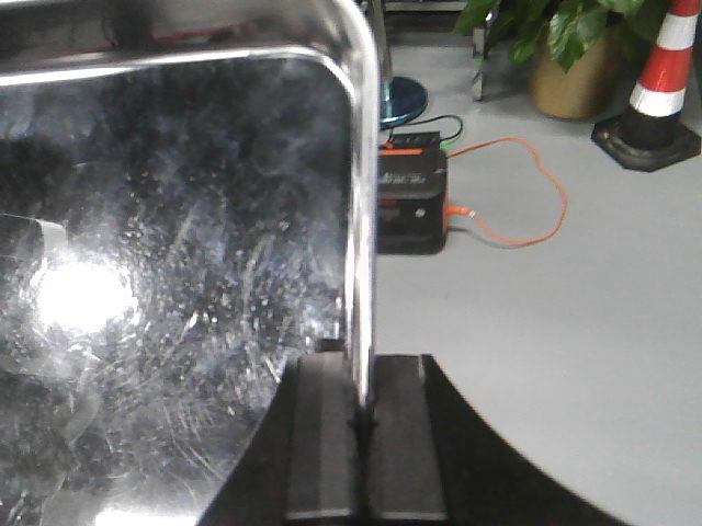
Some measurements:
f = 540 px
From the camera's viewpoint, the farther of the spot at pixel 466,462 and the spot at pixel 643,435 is the spot at pixel 643,435.
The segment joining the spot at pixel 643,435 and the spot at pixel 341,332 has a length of 122.8 cm.
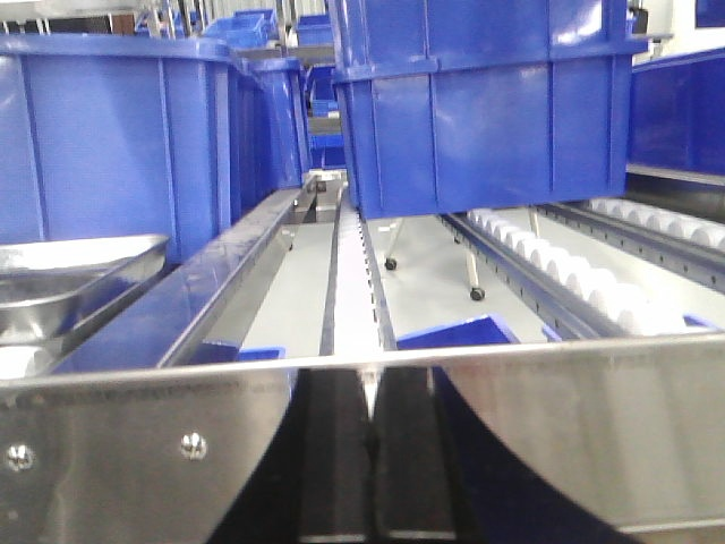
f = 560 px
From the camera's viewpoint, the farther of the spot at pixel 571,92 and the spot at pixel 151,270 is the spot at pixel 571,92.
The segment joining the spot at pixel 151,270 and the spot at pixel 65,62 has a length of 16.7 cm.
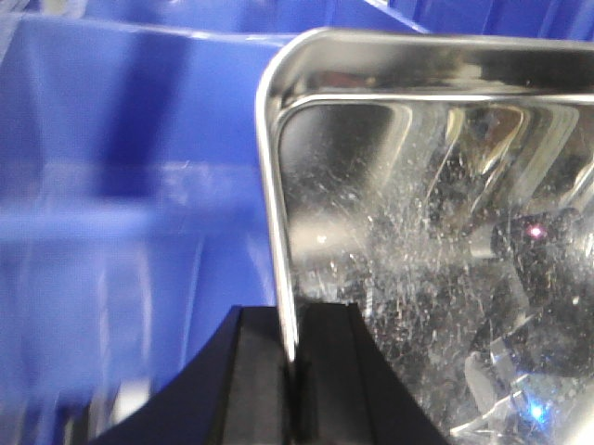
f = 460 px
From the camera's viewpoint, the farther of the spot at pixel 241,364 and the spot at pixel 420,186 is the spot at pixel 420,186.
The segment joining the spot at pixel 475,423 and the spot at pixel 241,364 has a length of 11.7 cm.
